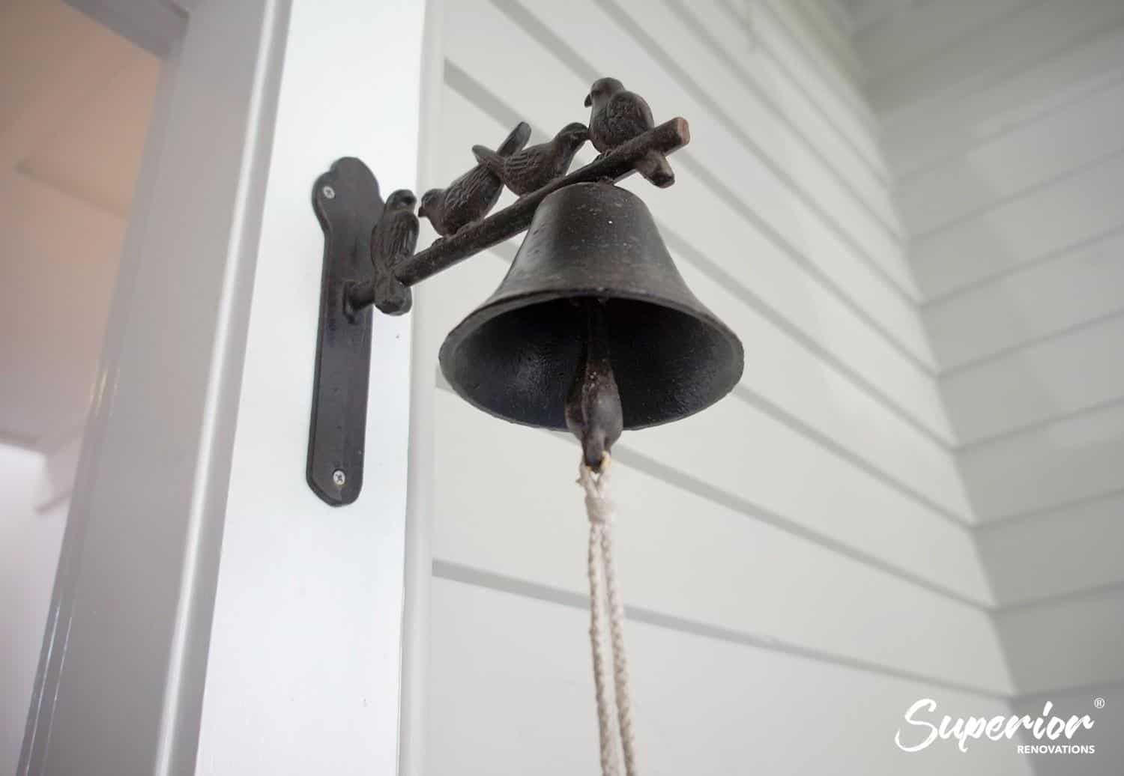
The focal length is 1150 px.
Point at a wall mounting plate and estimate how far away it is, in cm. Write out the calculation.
Position in the image: (343, 332)
Opposite edges: (333, 503), (350, 156)
Apparent size = sqrt((350 - 333)^2 + (503 - 156)^2) = 347 px
Real size: about 17.6 cm
Distance from the camera = focal length * real size / apparent size = 1150 * 17.6 / 347 = 58.3 cm
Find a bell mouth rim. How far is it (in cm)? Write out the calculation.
Position in the image: (590, 293)
Opposite edges: (446, 338), (743, 347)
Apparent size = sqrt((743 - 446)^2 + (347 - 338)^2) = 297 px
Real size: about 12.2 cm
Distance from the camera = focal length * real size / apparent size = 1150 * 12.2 / 297 = 47.2 cm
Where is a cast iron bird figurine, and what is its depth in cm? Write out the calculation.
Position in the image: (393, 251)
Opposite edges: (388, 314), (399, 189)
Apparent size = sqrt((399 - 388)^2 + (314 - 189)^2) = 125 px
Real size: about 6.3 cm
Distance from the camera = focal length * real size / apparent size = 1150 * 6.3 / 125 = 58.0 cm
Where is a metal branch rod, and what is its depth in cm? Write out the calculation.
Position in the image: (532, 201)
Opposite edges: (397, 278), (687, 125)
Apparent size = sqrt((687 - 397)^2 + (278 - 125)^2) = 328 px
Real size: about 15.5 cm
Distance from the camera = focal length * real size / apparent size = 1150 * 15.5 / 328 = 54.3 cm
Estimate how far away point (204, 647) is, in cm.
48.4
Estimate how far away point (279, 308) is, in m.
0.562
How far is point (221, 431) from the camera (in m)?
0.529
